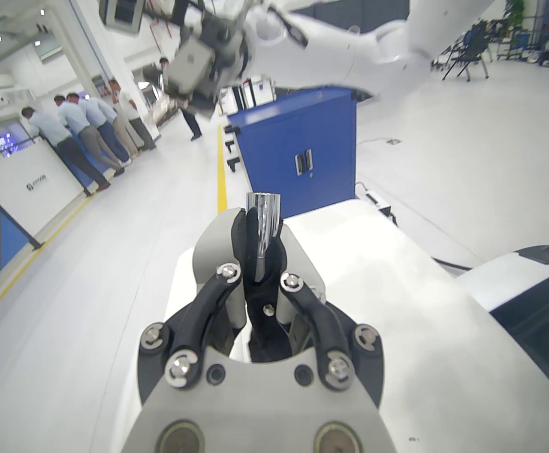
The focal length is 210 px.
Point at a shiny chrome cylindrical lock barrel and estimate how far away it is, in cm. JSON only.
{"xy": [265, 210], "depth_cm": 11.2}
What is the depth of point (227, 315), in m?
0.086
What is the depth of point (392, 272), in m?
0.412
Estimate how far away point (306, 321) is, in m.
0.076
